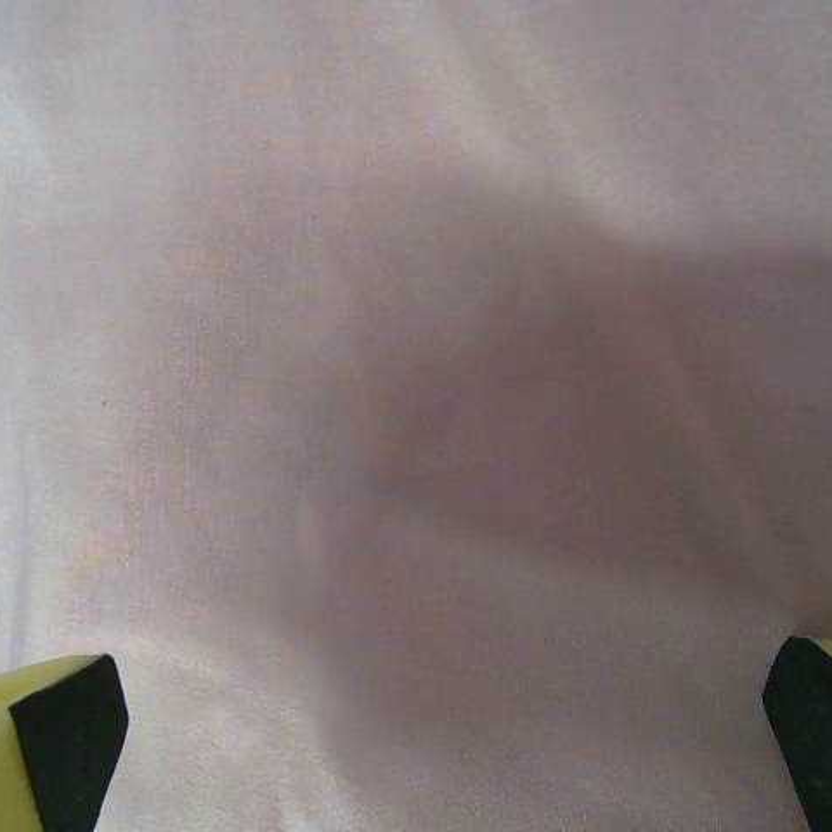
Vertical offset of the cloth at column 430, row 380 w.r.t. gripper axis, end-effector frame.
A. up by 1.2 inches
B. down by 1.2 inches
A
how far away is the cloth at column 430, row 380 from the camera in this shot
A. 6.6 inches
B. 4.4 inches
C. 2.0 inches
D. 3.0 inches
B
